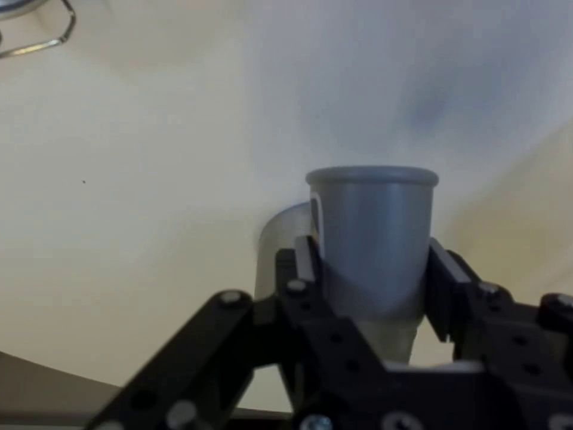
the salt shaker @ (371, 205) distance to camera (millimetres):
142
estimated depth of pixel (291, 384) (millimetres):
121
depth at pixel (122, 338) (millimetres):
413
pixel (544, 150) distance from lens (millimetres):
229
